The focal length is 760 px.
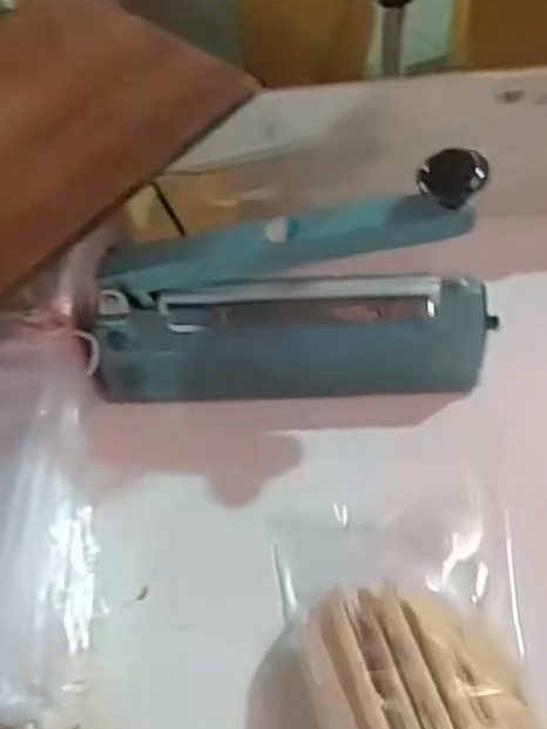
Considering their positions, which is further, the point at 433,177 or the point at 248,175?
the point at 248,175

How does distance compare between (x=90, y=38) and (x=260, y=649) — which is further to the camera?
(x=90, y=38)

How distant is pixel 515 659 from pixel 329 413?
26.6 centimetres

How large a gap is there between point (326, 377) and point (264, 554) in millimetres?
164

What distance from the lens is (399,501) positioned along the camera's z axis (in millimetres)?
564

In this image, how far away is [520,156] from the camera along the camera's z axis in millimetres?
679

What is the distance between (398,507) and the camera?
1.842 feet

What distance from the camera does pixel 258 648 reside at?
51.9 centimetres

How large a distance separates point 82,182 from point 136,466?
0.700 ft

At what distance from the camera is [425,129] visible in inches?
25.84

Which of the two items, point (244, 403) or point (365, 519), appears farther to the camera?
point (244, 403)

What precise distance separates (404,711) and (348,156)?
1.539 feet

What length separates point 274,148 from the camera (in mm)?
673

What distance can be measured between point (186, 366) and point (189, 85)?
0.700 ft

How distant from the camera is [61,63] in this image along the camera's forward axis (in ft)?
2.196

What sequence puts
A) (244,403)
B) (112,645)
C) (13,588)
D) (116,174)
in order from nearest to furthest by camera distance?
(13,588)
(112,645)
(116,174)
(244,403)

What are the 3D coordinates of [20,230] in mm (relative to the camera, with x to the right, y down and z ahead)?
(-172, -88, 552)

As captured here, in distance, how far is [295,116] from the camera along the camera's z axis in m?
0.646

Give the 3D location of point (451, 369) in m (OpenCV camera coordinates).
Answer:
(0.145, 0.005, 0.617)

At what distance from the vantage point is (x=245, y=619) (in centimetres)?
53.4

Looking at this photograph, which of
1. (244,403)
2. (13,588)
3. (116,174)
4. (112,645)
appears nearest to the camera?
(13,588)

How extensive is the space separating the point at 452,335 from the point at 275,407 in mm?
159

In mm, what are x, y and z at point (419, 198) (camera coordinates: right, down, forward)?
(98, -106, 520)
